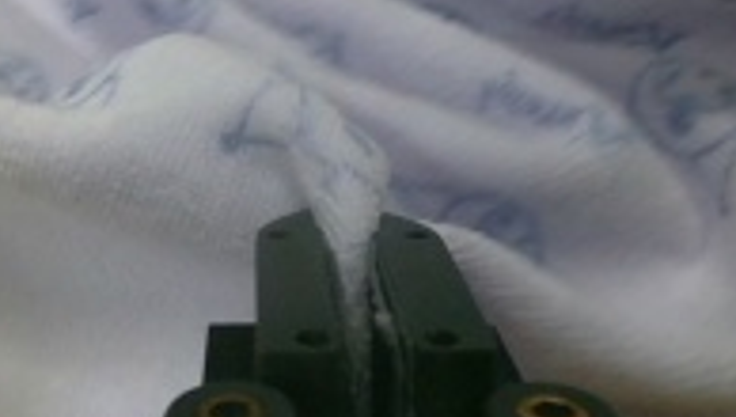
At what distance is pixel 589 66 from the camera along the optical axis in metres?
0.167

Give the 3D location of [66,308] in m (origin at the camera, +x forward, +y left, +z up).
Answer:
(0.138, 0.052, -0.017)

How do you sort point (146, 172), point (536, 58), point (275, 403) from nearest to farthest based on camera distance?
point (275, 403) → point (146, 172) → point (536, 58)

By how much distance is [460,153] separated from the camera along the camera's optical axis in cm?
14.9

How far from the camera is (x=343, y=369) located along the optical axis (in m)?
0.081

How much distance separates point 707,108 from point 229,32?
0.090 m

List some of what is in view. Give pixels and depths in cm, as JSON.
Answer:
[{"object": "towel", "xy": [339, 164], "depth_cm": 12.1}]

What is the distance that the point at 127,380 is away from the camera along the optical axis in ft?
0.425

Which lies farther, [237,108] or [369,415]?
[237,108]

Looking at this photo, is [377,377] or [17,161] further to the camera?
[17,161]

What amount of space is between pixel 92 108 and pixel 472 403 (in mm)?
83

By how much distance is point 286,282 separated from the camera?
0.297 feet

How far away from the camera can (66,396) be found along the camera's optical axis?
5.09 inches

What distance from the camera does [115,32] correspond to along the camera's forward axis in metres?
0.168

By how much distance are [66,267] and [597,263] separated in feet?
0.297

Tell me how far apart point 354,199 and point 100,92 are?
0.050 metres

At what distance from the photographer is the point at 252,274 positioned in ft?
0.425

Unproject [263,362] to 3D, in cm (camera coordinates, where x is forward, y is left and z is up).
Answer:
(7.8, 1.0, -1.5)
